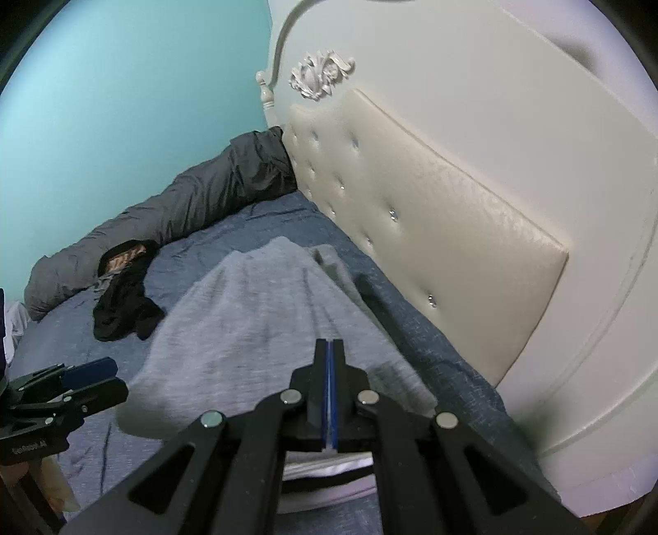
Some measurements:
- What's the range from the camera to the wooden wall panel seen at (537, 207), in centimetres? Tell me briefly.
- I can't tell, because I don't see any wooden wall panel.
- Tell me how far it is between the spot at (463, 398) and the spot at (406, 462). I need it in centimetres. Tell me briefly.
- Around 26.7cm.
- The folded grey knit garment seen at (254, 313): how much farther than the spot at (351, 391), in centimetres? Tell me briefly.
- The gap is 11.5cm.
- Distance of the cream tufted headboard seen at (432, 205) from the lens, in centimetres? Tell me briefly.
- About 26.2cm.
